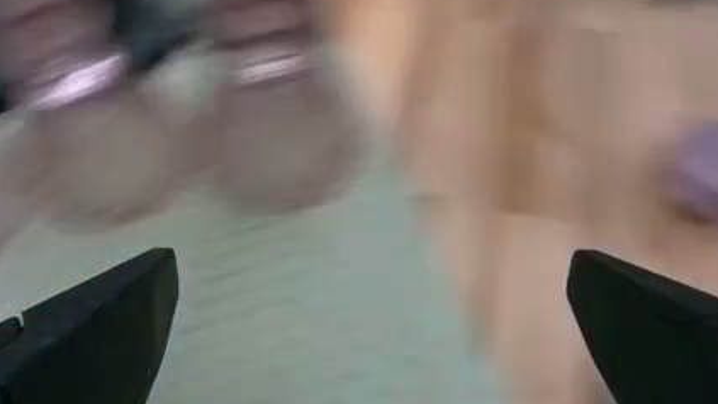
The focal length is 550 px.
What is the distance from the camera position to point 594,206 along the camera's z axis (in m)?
0.373

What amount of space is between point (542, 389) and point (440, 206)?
0.405 feet

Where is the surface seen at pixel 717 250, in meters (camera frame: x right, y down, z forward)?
(0.226, 0.030, 0.361)

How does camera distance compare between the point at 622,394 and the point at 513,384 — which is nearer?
the point at 622,394

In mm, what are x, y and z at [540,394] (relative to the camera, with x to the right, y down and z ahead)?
(99, 105, 310)

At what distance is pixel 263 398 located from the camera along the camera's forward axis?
0.987ft

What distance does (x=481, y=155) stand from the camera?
0.389 metres

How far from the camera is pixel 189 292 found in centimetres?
32.8

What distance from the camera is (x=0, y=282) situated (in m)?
0.323

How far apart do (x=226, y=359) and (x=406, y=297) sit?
0.110 m

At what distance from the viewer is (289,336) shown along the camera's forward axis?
318mm

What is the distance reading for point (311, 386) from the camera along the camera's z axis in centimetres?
30.6

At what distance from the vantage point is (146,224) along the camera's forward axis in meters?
0.349

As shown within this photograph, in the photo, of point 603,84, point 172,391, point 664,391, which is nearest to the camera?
point 664,391

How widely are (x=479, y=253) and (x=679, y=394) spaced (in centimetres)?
26.9

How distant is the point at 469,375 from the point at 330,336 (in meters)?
0.080

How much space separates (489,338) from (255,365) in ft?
0.441

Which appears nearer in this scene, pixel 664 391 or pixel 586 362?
pixel 664 391

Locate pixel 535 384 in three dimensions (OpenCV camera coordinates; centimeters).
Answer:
(9.7, 10.1, 31.3)

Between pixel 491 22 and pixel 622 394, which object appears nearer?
pixel 622 394

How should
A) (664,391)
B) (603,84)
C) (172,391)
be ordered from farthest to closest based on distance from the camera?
(603,84) > (172,391) > (664,391)

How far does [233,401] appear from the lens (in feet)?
0.981

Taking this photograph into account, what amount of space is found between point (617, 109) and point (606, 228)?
0.344 ft
